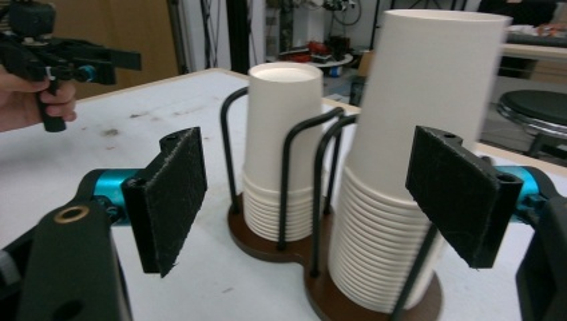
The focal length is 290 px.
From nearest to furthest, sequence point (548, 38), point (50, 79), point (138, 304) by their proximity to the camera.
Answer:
point (138, 304) → point (50, 79) → point (548, 38)

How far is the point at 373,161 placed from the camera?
15.9 centimetres

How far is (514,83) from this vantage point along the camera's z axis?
148.0 cm

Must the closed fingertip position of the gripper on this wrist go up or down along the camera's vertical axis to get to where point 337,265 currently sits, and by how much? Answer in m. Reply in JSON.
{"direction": "down", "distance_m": 0.070}

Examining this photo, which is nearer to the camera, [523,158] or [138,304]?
[138,304]

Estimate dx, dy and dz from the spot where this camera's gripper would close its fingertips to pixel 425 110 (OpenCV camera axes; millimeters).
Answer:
(58, -30, 23)

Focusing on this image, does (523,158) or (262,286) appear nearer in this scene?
(262,286)

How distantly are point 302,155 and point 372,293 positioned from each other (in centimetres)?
10.9

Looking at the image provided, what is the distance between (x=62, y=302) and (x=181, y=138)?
0.057m

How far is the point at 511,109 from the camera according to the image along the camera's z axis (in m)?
0.945

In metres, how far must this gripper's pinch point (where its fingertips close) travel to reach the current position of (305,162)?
0.120

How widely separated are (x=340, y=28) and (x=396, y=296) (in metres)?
3.771

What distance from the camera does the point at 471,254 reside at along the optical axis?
82 mm

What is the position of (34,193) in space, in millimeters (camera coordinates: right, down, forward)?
(-285, 38, 330)

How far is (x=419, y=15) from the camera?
13.4 centimetres

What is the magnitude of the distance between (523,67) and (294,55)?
223.0cm

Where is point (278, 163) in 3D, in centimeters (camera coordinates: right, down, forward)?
(-0.4, 0.3, 22.9)

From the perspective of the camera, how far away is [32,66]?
0.292 meters

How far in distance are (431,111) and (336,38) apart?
379.6cm

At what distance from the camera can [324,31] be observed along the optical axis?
3.626 metres

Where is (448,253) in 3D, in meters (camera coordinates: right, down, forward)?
(0.151, 0.085, 0.264)

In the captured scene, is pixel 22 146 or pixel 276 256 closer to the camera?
pixel 276 256

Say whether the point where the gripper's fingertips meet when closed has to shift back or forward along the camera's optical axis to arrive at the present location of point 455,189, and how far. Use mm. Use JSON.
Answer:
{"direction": "back", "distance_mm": 25}

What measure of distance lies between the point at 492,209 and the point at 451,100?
0.073 metres

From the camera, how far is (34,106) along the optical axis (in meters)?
0.354

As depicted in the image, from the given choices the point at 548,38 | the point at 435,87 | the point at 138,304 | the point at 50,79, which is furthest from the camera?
the point at 548,38

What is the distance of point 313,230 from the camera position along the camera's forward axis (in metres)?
0.206
